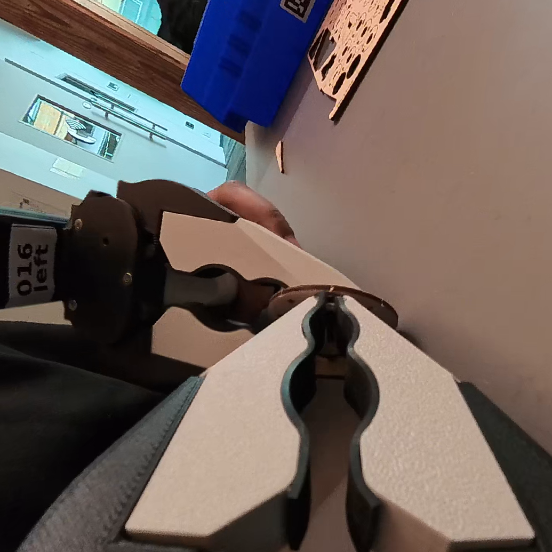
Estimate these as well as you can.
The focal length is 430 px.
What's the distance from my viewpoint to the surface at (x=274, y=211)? 23.6 cm
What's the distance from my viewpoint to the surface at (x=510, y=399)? 11.3 cm
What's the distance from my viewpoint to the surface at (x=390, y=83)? 27.1 cm
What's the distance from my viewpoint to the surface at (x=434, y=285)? 16.4 cm
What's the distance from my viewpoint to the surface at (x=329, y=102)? 36.7 cm
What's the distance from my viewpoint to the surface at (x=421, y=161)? 20.6 cm
